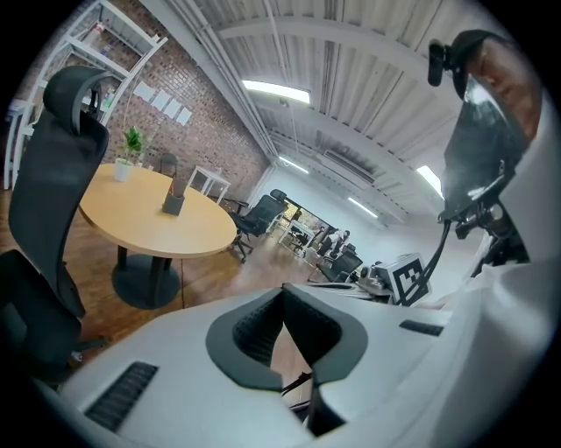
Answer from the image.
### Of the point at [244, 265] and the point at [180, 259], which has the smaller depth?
The nearer one is the point at [180, 259].

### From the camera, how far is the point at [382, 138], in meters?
Around 1.74 metres.

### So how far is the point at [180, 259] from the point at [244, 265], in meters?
Around 0.88 metres, point to point.

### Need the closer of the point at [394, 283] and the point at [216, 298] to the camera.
The point at [394, 283], I think.

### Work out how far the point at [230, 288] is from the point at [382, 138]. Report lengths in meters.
Around 3.18 metres.

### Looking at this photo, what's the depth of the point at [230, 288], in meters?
Around 1.27 metres.

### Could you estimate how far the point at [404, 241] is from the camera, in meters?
3.18 metres or so.

